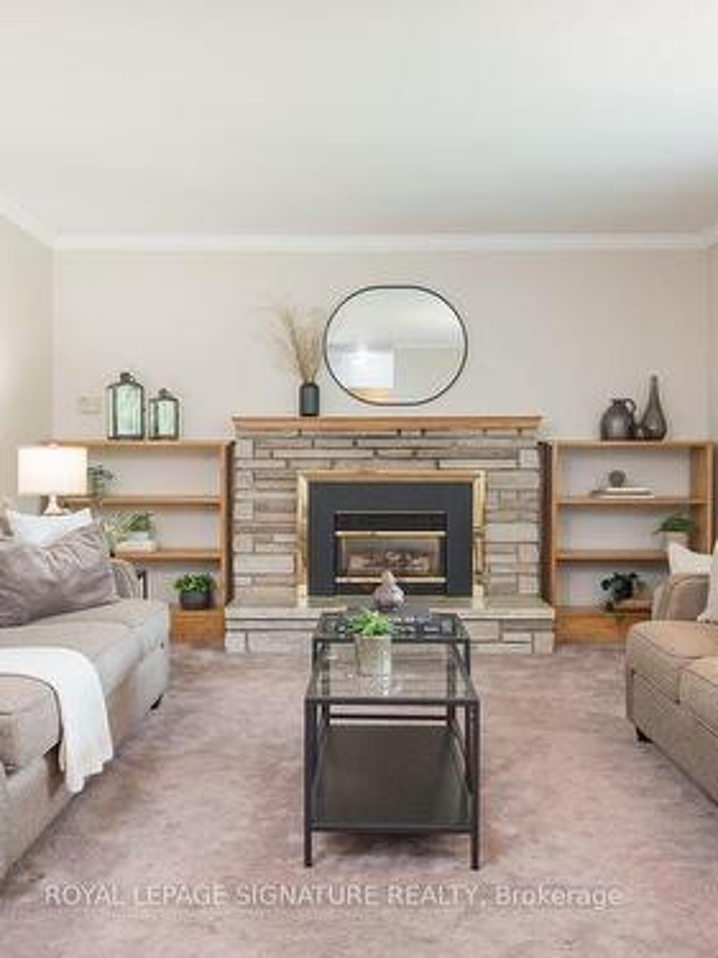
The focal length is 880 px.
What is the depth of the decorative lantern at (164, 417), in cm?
565.2
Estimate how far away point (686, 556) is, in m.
4.023
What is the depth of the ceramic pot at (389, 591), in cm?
372.5
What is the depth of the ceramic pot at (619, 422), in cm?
561.3
